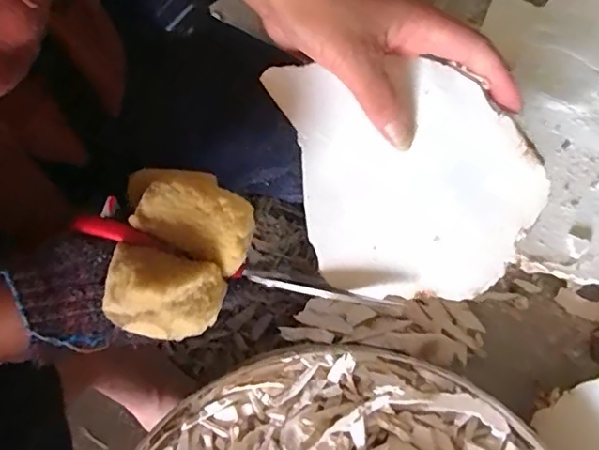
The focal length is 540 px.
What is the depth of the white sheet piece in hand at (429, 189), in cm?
31.0
